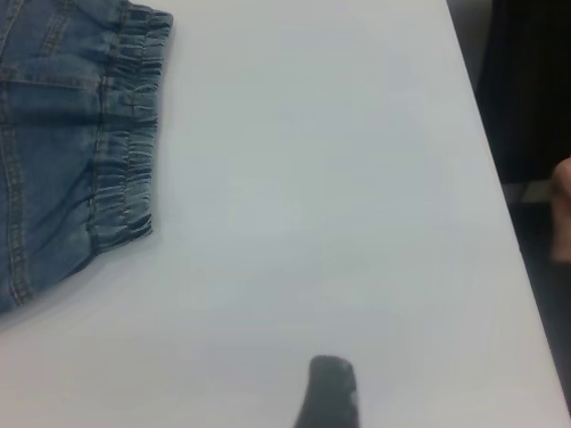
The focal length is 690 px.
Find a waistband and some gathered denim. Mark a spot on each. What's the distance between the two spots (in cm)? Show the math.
Waistband: pixel (121, 220), depth ≈ 45.0 cm
Gathered denim: pixel (40, 64), depth ≈ 51.6 cm
Offset across the image ≈ 13.7 cm
Depth offset = 51.6 - 45.0 = 6.6 cm
Distance = √(offset across the image² + depth offset²) = √(13.7² + 6.6²) = 15.2 cm
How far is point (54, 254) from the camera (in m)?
0.442
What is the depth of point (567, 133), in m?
0.667
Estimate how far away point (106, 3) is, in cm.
54.8
